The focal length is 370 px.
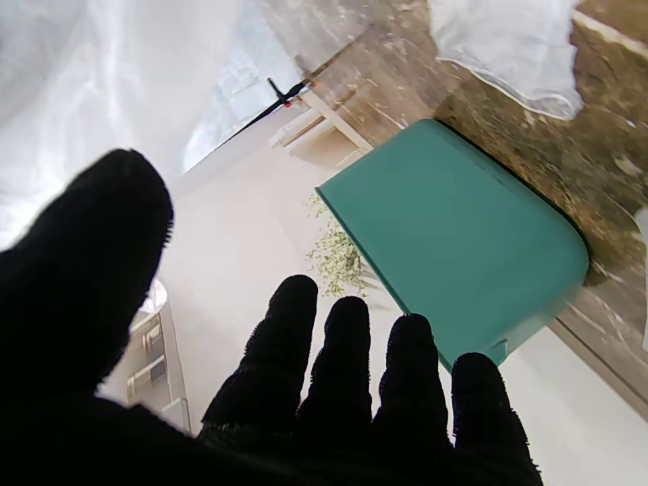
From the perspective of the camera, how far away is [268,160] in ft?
3.407

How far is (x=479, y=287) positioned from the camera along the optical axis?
0.296 m

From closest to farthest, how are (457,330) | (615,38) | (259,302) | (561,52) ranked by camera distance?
(615,38), (561,52), (457,330), (259,302)

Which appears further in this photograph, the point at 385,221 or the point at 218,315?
the point at 218,315

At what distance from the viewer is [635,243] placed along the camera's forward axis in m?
0.252

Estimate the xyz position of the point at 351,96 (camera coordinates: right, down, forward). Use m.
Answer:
(0.043, -0.237, 0.607)

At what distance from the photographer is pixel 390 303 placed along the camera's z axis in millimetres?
683

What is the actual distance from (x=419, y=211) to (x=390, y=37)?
6.50 inches

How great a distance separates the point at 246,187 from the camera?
1027mm

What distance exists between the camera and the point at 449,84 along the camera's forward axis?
1.055ft

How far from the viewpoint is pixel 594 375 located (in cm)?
51.0

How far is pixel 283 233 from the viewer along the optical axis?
2.897ft

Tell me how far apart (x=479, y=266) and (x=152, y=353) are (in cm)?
87.3

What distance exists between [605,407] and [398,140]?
441mm

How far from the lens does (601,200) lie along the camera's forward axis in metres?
0.254

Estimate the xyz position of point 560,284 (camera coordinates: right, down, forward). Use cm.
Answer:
(18.4, 3.3, 29.6)

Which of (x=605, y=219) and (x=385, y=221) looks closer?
(x=605, y=219)

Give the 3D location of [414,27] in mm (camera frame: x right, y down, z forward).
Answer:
(72, -175, 305)

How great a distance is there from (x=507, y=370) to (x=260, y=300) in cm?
49.5

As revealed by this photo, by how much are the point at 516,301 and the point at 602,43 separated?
0.180 metres

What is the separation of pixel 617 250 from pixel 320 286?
0.545 meters

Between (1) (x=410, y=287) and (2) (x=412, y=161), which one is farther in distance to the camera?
(2) (x=412, y=161)

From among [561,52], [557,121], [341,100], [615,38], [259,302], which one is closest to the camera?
[615,38]
